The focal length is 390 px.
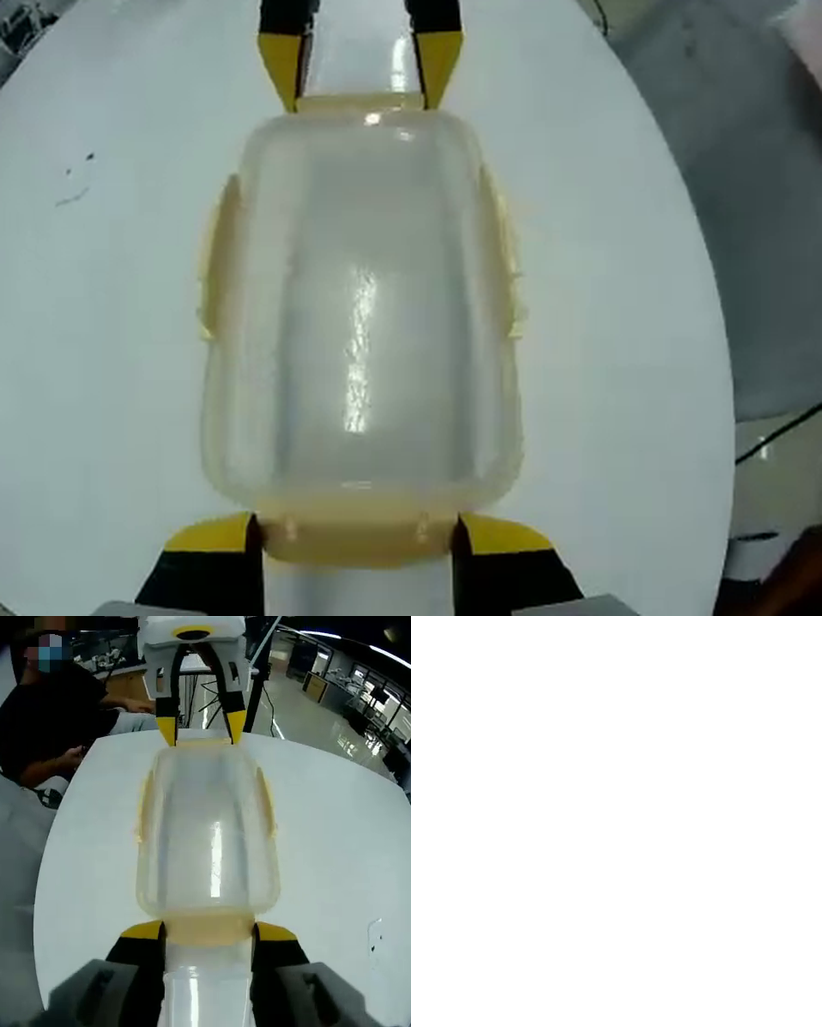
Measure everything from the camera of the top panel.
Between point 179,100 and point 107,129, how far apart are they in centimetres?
9.9

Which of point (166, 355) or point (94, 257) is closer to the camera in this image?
point (166, 355)

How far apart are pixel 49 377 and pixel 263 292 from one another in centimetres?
22.7

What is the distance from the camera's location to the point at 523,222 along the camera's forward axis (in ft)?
0.86

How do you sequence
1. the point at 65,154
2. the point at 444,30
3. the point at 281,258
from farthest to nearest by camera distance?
the point at 65,154
the point at 281,258
the point at 444,30

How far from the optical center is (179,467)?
0.20 m

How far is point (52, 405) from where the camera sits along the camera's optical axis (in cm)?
21.1

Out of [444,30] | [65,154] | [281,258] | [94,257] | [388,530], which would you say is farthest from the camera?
[65,154]

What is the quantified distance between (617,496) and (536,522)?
59mm

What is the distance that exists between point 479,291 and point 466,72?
9.06 inches

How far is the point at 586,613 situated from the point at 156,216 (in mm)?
347

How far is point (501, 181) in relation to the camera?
27.3cm

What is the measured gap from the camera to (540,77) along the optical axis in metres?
0.32

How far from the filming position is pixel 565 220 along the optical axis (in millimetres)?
264

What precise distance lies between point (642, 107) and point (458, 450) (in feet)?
1.23

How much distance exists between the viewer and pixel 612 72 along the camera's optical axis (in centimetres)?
33.0

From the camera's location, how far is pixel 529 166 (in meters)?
0.28

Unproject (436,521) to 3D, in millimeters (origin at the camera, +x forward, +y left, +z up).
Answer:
(102, -9, -61)

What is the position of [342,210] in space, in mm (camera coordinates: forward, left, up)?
(225, 39, 58)

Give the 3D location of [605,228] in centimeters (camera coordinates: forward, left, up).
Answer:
(26.3, -14.6, 6.1)

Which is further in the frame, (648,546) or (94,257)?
(94,257)

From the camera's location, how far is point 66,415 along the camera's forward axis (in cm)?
21.0
